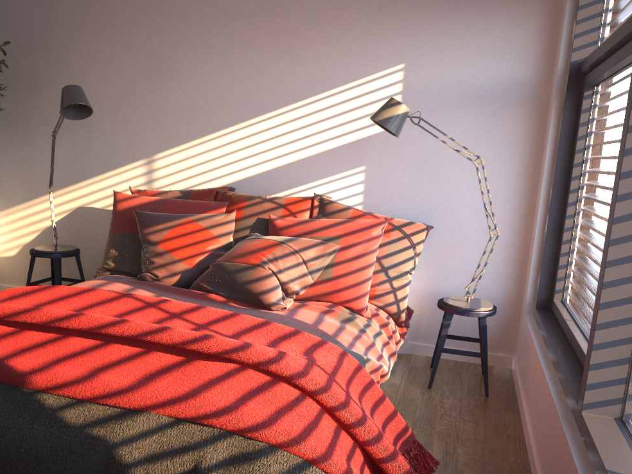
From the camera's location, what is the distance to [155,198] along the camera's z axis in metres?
3.63

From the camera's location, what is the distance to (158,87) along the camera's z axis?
4.06 m

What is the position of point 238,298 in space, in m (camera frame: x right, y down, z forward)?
(-0.39, 0.31, 2.86)

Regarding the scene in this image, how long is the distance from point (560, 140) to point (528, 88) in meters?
0.43

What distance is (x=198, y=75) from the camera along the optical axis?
3.97m

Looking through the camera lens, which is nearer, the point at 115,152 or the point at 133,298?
the point at 133,298

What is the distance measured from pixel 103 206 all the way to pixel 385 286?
2.30 metres

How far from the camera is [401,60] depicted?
3.60 m

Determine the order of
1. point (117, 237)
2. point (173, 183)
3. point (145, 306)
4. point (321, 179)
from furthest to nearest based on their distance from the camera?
point (173, 183) → point (321, 179) → point (117, 237) → point (145, 306)

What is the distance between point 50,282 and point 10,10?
205cm

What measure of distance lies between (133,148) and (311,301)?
1972 millimetres

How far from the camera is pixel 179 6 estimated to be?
12.9 feet

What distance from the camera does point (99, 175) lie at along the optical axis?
14.0ft

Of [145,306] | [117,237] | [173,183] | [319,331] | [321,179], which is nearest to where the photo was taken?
[145,306]

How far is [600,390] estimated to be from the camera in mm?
1893

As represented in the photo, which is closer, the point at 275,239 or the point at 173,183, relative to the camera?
the point at 275,239

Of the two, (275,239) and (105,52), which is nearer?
(275,239)

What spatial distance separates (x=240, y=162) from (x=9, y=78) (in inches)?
77.2

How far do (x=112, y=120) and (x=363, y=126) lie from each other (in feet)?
6.10

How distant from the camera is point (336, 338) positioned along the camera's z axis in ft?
8.48

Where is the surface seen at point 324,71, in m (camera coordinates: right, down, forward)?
(0.06, -1.07, 3.74)

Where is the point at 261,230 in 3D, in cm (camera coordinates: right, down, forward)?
(-34, -4, 352)

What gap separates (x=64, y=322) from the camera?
6.85ft
